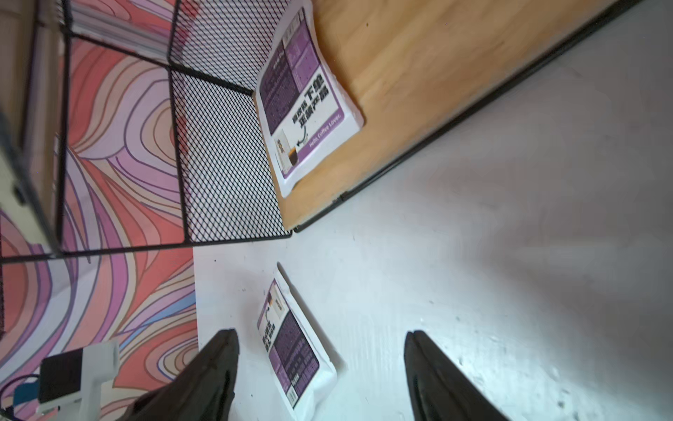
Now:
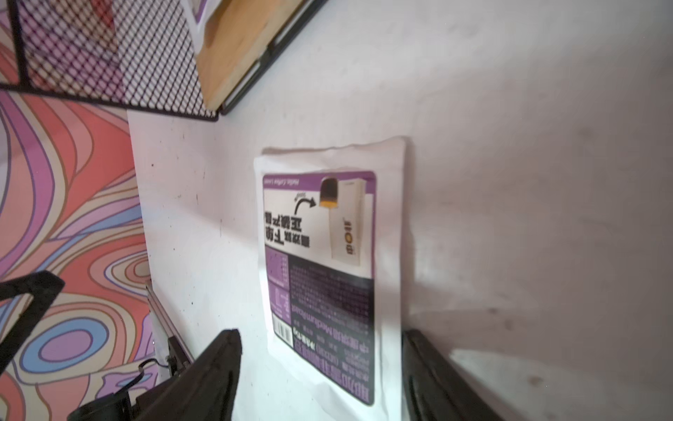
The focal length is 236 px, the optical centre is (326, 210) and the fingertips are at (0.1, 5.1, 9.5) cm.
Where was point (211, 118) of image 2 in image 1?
[287, 235]
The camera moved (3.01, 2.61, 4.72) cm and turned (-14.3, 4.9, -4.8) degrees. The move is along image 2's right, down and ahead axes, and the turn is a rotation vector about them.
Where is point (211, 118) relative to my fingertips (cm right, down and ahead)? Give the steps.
Same point in image 1: (287, 235)
Lens distortion: small
Without the rotation = (287, 235) rotated by (14.3, -4.9, 4.8) degrees = (266, 171)
Shift in x = 266 - 211 = 55 px
Pixels from centre = 266 - 326 = -60 px
Depth = (focal length * move right - pixels from centre * move ahead) / shift = (236 * 3.01 - (-60) * 4.72) / 55 = (710.36 - (-283.2)) / 55 = 993.56 / 55 = 18.1 cm
Right of the camera ~ -8.9 cm
Down from the camera ~ -6.6 cm
From the fingertips = (right, down, depth) - fingertips = (-8.9, -6.6, 18.1) - (0.1, 5.1, 9.5) = (-9.0, -11.7, 8.6) cm
Between the fingers? no
